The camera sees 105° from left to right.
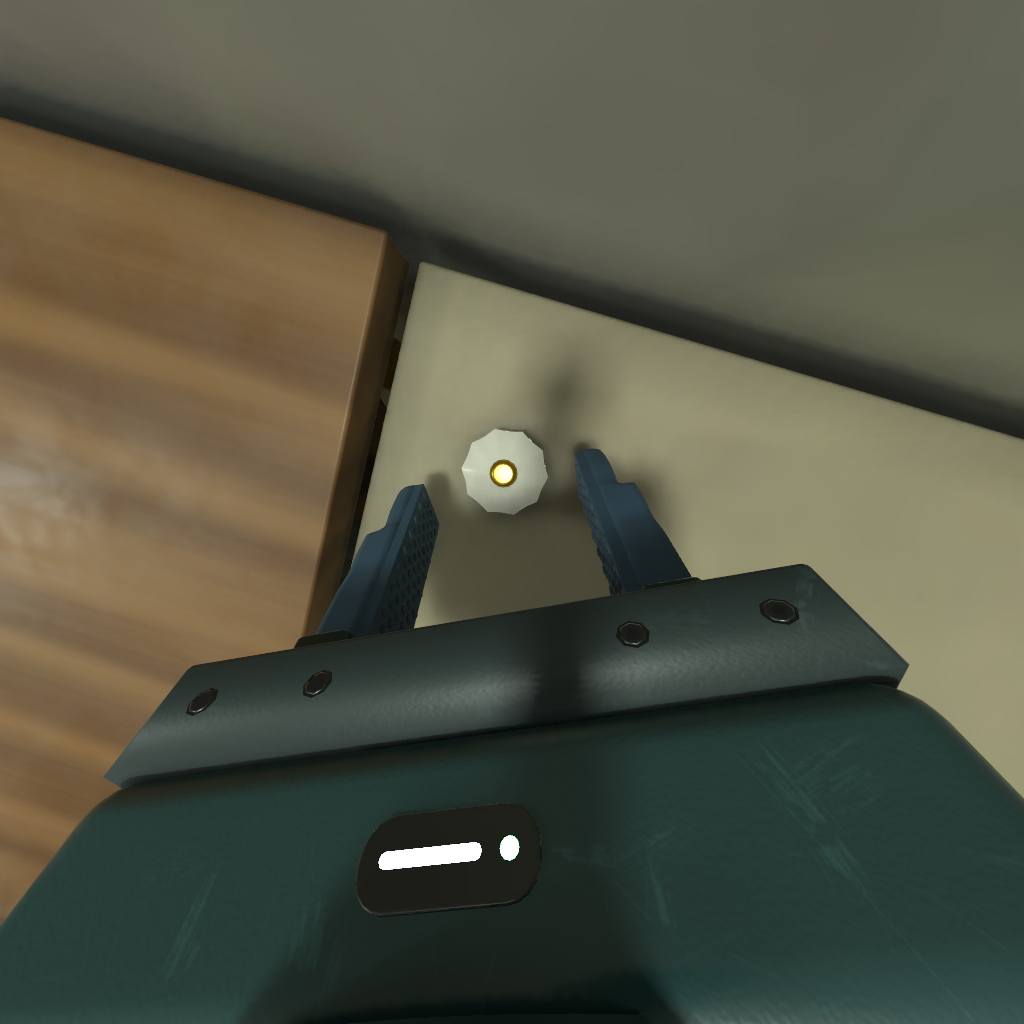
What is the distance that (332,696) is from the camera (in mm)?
60

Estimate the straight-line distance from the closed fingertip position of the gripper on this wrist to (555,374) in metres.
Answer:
0.060

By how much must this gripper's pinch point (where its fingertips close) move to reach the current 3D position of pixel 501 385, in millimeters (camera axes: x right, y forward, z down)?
(-1, 21, -48)

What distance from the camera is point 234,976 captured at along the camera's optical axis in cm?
3.6

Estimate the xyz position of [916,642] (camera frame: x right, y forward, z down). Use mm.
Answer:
(188, 182, 61)

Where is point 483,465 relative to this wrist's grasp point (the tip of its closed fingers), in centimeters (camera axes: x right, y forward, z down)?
(-0.8, 0.9, -1.1)

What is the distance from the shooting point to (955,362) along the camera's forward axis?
145 mm

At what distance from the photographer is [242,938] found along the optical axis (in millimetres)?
38

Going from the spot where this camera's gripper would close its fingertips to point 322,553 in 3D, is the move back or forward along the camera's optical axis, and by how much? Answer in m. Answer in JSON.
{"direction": "forward", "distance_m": 0.022}

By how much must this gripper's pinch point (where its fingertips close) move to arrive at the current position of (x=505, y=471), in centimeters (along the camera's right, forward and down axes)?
(0.1, 0.6, -0.8)

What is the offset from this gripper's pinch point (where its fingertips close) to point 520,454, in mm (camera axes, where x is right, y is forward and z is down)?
(7, 8, -15)

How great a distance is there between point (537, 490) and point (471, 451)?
3.2 cm

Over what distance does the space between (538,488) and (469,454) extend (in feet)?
0.107

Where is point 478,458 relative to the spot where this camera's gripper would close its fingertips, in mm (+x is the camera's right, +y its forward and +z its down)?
(-11, 10, -14)

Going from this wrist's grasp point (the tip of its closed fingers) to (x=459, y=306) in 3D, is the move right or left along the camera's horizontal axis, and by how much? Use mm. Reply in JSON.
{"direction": "left", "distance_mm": 19}

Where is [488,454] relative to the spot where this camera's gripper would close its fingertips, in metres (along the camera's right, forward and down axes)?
(-0.006, 0.009, -0.015)

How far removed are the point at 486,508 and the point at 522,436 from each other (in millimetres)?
34

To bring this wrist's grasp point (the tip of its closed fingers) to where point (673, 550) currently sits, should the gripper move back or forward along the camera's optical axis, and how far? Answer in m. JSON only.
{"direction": "back", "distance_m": 0.063}

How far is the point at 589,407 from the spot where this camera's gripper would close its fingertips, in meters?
0.057

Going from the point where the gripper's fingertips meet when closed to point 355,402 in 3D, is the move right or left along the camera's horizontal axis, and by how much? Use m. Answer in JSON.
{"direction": "left", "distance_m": 0.062}
